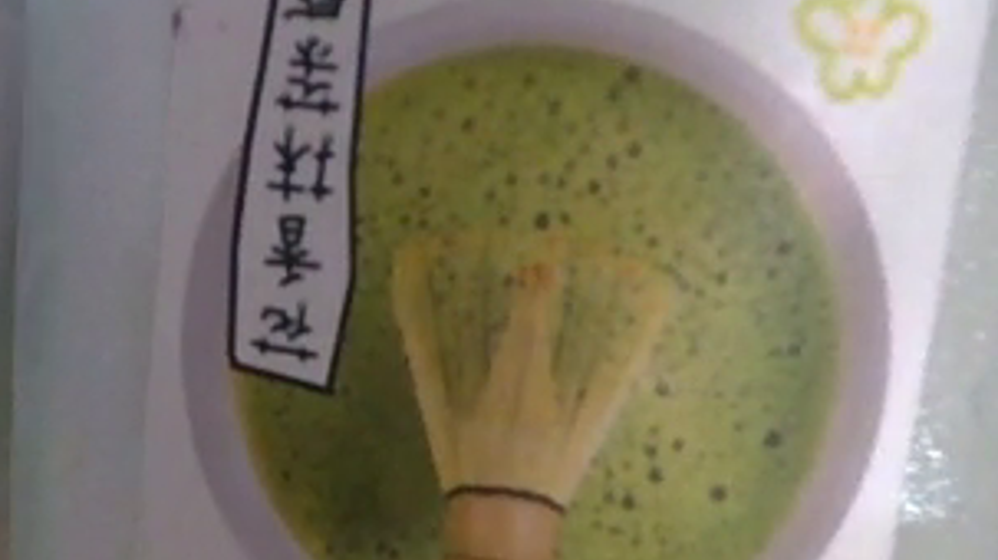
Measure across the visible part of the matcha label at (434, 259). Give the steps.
Real size ≈ 3.2 cm
Edges: (165, 236), (936, 304)
Size in the image = √((936 − 165)² + (304 − 236)²) = 774 px
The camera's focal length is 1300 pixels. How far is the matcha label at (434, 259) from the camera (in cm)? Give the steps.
Distance = focal length × real size / size in the image = 1300 × 3.2 / 774 = 5.4 cm
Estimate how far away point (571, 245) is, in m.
0.052
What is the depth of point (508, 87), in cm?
5.2
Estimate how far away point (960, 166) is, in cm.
5.2
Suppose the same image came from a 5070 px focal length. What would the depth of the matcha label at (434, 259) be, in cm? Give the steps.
Distance = focal length × real size / size in the image = 5070 × 3.2 / 774 = 21.0 cm
